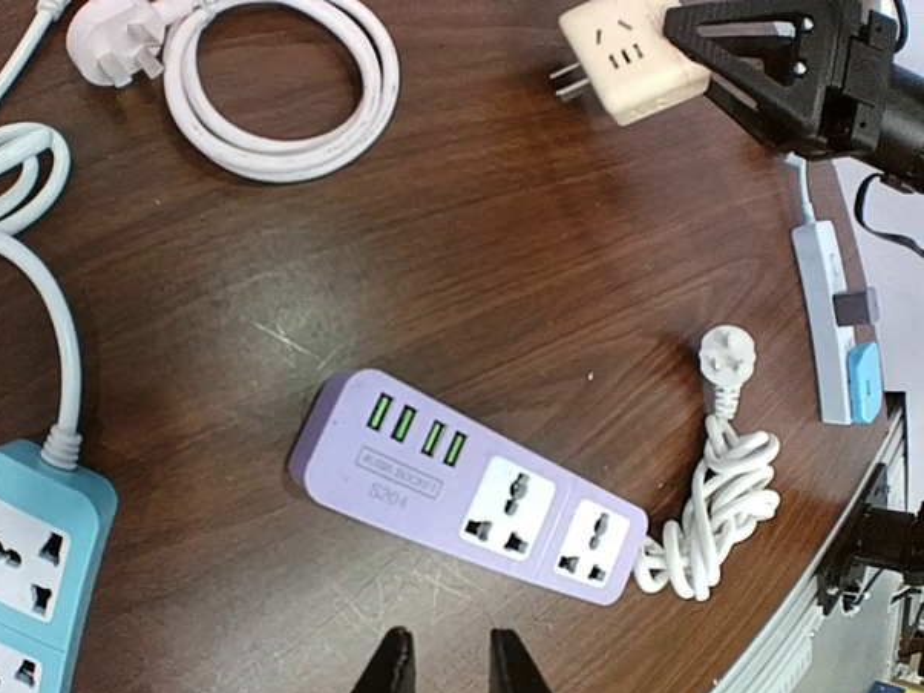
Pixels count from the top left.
Which edge should a side-to-side scan start from, right or left, if the white plug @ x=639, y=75 is meant to come ahead of the purple power strip?
[a] left [b] right
b
In the camera image, the white plug is present on which side of the purple power strip: right or left?
[a] left [b] right
b
If a loop walks image rows from top to bottom, which of the white plug or the purple power strip does it hit first?
[a] the purple power strip [b] the white plug
b
